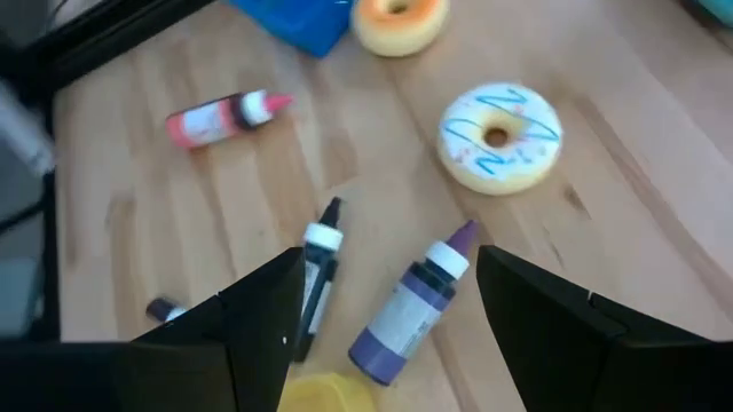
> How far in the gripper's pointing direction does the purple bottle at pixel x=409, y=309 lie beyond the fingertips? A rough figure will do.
Approx. 4 inches.
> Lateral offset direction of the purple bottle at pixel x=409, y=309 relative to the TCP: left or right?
Right.
